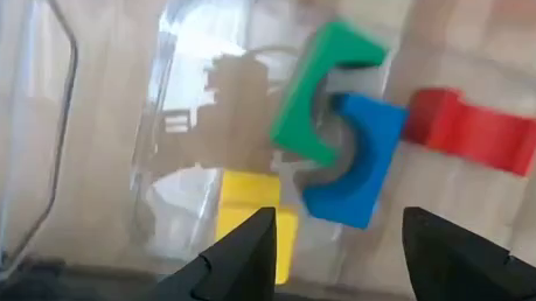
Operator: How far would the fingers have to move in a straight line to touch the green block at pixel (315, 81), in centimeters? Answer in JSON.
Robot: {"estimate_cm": 7.7}
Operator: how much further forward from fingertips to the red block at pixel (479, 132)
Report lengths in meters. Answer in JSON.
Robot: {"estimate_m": 0.091}
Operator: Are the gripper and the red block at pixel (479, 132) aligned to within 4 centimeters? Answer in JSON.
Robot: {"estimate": false}
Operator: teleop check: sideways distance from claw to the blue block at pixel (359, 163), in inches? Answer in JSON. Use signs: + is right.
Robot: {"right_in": 0.8}
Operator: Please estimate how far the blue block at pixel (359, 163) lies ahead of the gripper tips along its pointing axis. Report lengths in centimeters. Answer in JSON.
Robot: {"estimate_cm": 8.7}
